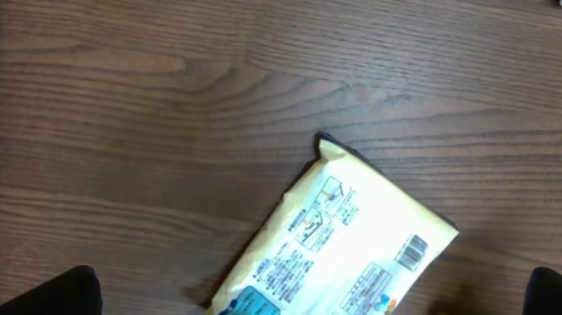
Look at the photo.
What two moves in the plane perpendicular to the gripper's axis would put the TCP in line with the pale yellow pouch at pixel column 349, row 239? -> 35 mm to the right, 134 mm down
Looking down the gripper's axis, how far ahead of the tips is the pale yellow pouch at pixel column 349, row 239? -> about 183 mm
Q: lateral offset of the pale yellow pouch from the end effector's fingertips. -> 35 mm to the right
